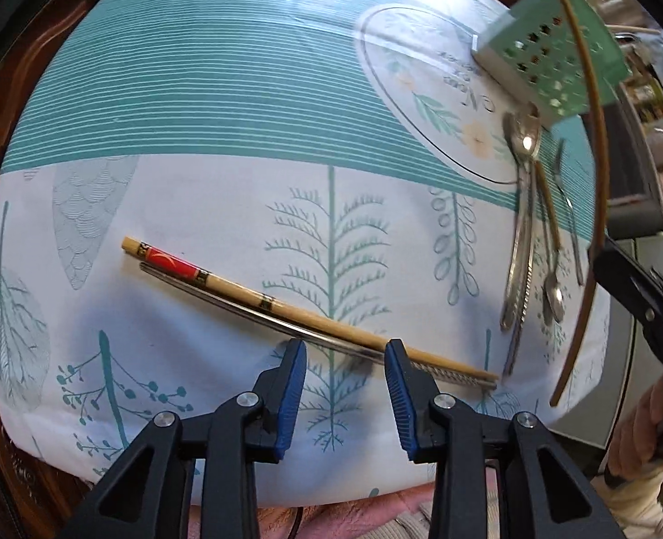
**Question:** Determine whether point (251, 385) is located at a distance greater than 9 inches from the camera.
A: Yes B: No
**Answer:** B

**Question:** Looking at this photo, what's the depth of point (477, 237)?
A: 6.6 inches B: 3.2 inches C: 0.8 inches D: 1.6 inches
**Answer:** A

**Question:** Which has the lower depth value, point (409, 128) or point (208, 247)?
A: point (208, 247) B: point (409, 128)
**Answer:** A

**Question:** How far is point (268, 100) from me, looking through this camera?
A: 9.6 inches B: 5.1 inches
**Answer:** B

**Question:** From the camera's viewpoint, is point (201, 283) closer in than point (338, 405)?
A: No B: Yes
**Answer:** B

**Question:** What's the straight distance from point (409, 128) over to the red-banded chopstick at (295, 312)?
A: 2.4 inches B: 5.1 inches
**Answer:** B

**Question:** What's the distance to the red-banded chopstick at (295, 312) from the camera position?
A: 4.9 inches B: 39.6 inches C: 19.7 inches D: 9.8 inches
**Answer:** A

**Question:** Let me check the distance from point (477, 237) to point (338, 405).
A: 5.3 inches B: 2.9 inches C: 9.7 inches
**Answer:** A

